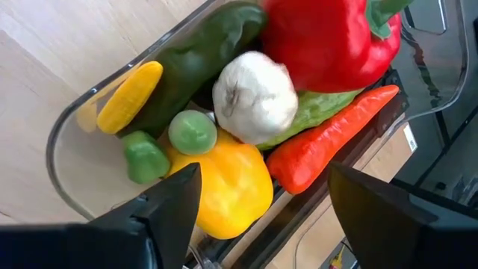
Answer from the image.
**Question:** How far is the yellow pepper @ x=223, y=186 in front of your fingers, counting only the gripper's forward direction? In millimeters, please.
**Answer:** 45

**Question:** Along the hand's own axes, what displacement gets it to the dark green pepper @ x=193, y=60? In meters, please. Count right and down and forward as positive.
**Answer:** (-0.034, -0.048, +0.036)

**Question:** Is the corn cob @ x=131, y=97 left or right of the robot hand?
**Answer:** left

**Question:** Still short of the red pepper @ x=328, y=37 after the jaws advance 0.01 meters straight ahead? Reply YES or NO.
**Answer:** YES.

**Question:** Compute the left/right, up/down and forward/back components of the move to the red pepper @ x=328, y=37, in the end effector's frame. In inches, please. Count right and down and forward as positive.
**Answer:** (+1.3, -2.3, +1.3)

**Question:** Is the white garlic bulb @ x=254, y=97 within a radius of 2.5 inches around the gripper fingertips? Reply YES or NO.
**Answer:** YES.

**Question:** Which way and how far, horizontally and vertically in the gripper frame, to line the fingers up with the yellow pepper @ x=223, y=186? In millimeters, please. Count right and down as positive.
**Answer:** (-21, +33)

